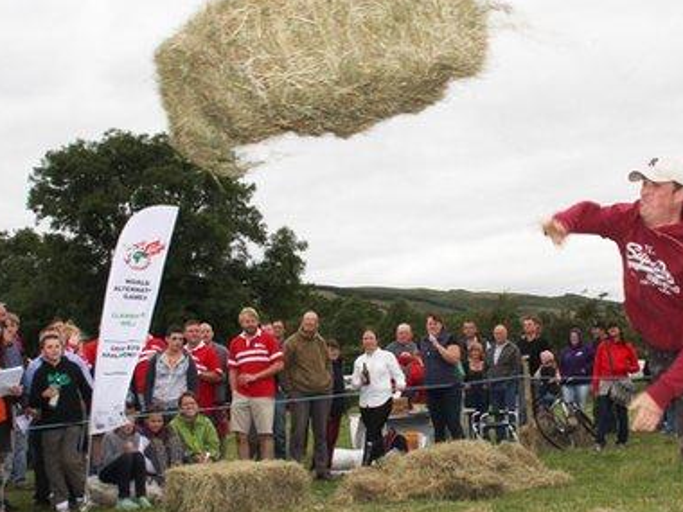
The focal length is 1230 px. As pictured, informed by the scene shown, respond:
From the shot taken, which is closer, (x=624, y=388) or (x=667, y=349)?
(x=667, y=349)

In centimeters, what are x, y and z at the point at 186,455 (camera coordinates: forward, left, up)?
(1173, 149, -191)

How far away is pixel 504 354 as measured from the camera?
15.1 m

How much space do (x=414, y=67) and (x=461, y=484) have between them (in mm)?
4246

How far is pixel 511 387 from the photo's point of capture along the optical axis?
15087 mm

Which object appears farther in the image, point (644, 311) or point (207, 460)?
point (207, 460)

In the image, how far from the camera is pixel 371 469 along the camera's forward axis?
1037cm

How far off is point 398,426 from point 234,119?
8.63 meters

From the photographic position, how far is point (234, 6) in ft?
23.5

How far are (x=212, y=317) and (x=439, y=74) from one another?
38.6m

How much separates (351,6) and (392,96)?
555 mm

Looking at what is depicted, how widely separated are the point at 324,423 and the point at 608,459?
304 centimetres

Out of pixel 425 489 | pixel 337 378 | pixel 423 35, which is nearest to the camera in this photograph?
pixel 423 35

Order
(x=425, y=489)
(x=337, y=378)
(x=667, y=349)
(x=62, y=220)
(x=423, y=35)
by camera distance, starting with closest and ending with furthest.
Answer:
(x=667, y=349) < (x=423, y=35) < (x=425, y=489) < (x=337, y=378) < (x=62, y=220)

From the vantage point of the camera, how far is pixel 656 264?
5.48 m

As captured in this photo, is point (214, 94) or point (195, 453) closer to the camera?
point (214, 94)

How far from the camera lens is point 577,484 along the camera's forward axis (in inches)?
420

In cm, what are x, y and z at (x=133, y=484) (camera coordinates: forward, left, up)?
(1122, 190, -209)

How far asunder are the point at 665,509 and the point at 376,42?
3814 millimetres

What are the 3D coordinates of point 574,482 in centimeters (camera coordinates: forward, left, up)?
(1080, -205, -199)

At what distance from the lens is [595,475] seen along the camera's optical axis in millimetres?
11395

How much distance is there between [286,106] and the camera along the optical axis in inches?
273

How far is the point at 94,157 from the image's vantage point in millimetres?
44219
